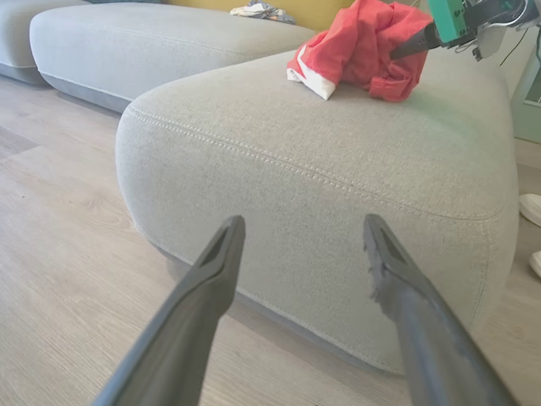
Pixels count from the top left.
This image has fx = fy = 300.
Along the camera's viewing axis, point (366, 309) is 0.325 meters out.
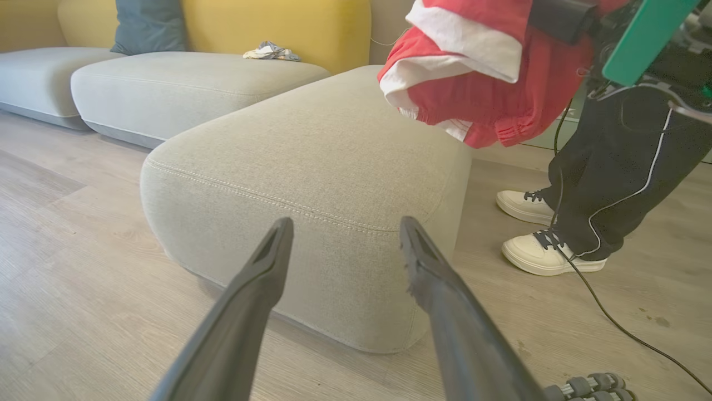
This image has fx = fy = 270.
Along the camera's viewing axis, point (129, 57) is 1.236 meters out.
